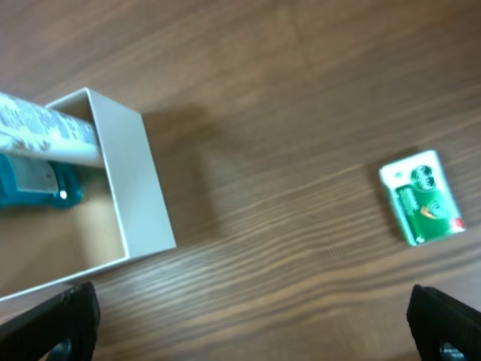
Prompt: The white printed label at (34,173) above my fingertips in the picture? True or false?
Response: true

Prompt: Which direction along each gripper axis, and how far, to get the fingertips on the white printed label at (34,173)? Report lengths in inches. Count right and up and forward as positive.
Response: -10.6, -3.2, 10.8

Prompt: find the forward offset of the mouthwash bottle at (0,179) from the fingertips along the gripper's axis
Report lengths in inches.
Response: 9.1

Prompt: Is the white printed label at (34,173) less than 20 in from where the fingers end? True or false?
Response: true

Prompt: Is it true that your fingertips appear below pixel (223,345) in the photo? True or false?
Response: false

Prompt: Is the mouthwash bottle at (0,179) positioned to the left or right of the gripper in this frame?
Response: left

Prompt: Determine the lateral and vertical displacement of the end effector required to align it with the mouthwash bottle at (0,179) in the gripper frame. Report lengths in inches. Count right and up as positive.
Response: -10.8, -2.7

